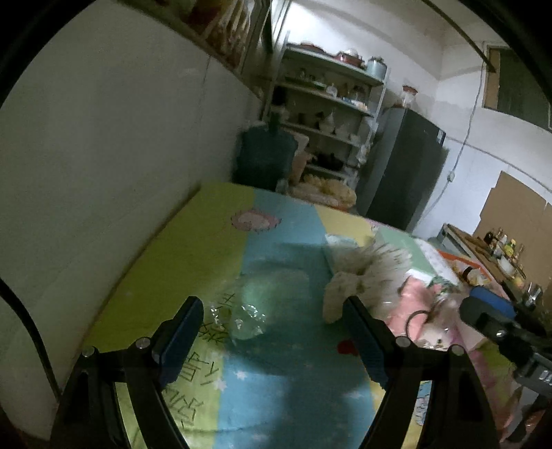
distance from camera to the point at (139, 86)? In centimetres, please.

12.3

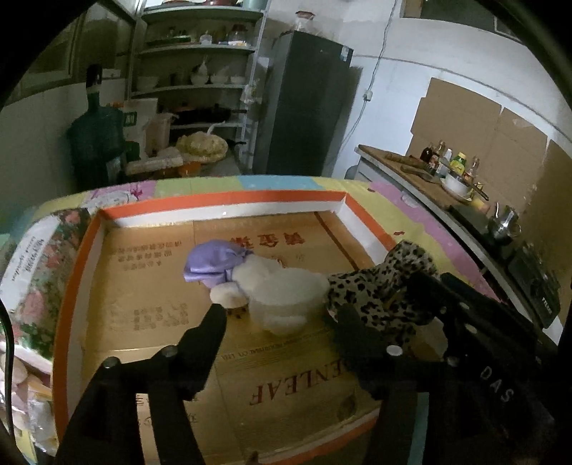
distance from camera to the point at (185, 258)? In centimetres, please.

18.4

